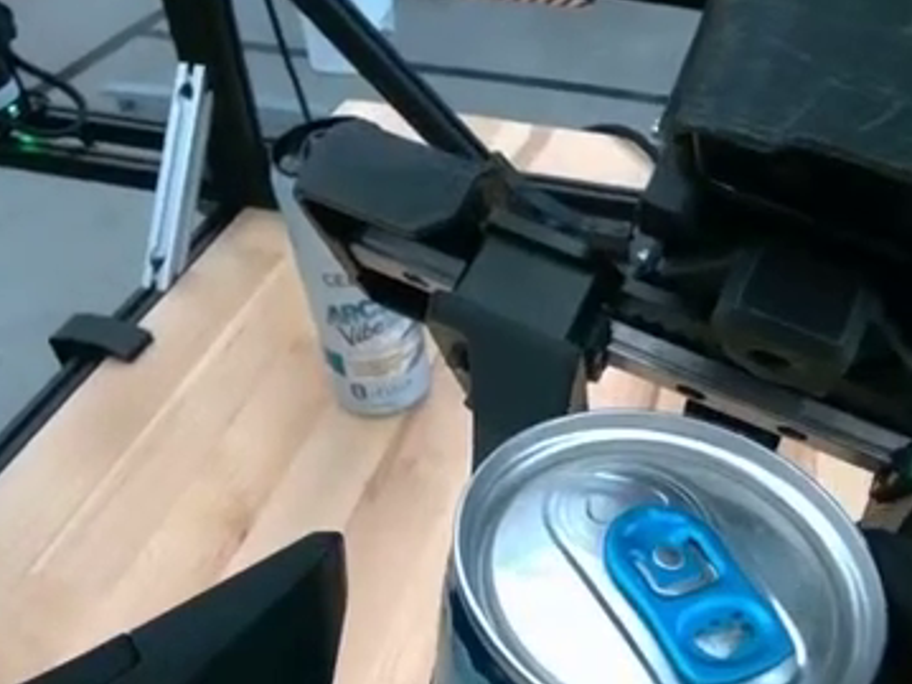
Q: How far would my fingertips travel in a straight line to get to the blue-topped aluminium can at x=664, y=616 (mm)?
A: My estimate: 21 mm.
